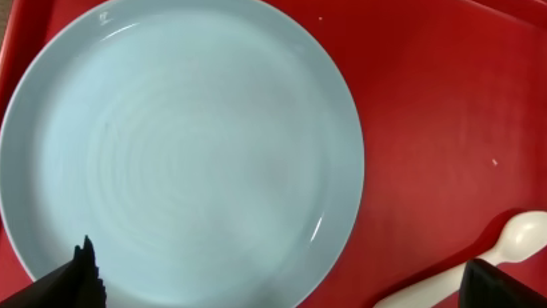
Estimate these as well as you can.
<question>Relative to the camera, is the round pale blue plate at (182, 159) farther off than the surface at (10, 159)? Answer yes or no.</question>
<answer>yes</answer>
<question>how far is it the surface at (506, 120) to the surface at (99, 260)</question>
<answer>0.283 meters</answer>
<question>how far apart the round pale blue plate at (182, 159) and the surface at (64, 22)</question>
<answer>0.092 meters</answer>
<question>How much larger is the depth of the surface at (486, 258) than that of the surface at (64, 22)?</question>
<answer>0.087 meters</answer>
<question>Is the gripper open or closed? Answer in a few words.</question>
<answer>It is open.</answer>
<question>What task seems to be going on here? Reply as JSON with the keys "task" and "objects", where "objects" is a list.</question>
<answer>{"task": "possibly picking up the spoon, perhaps to put it on the plate", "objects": ["white spoon", "pale blue plate", "red tray"]}</answer>
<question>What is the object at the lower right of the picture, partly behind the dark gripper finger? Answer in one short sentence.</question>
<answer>It is a cream-white spoon.</answer>
